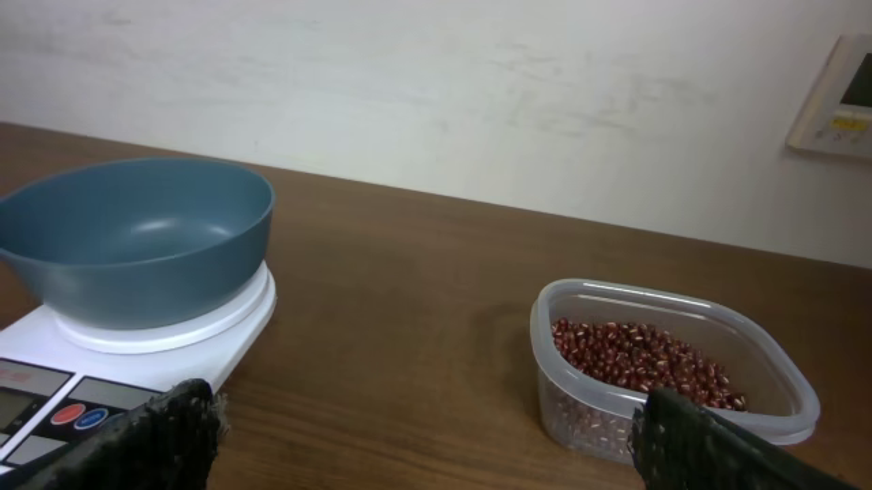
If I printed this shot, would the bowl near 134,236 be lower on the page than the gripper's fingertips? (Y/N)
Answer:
N
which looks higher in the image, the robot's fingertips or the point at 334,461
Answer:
the robot's fingertips
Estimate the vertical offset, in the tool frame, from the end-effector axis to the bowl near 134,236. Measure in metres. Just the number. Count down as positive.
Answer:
0.074
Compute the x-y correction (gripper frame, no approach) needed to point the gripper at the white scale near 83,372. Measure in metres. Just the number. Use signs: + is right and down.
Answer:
(-0.218, 0.114)
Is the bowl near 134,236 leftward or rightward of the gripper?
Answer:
left
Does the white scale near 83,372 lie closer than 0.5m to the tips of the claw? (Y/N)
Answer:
Y
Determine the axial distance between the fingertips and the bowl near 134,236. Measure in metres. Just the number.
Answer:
0.262
